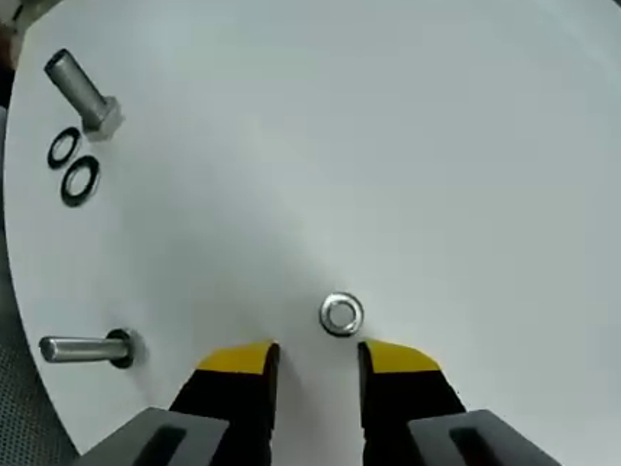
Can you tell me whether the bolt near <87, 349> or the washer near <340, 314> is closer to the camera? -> Looks like the bolt.
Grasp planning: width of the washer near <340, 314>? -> About 0.8 in across.
